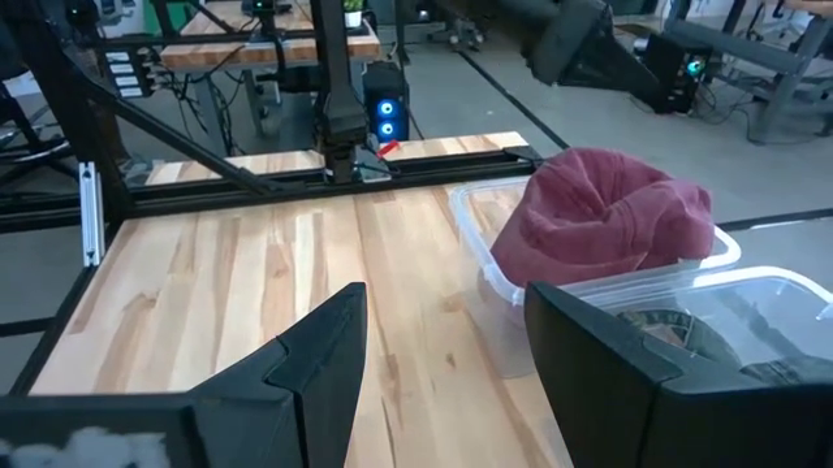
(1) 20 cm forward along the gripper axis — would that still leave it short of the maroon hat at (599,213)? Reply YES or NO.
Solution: YES
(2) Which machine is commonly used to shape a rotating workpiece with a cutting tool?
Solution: A lathe
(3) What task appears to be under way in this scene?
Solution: Sorting or handling fabric items
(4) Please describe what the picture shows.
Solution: Two dark gripper fingers extend over a striped wooden work surface, with a crumpled maroon fabric item in a clear plastic bin on the right and black framing and other workstations in the background.
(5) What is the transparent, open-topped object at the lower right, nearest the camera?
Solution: A clear plastic bin
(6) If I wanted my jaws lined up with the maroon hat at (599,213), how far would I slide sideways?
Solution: Right 18.2 cm
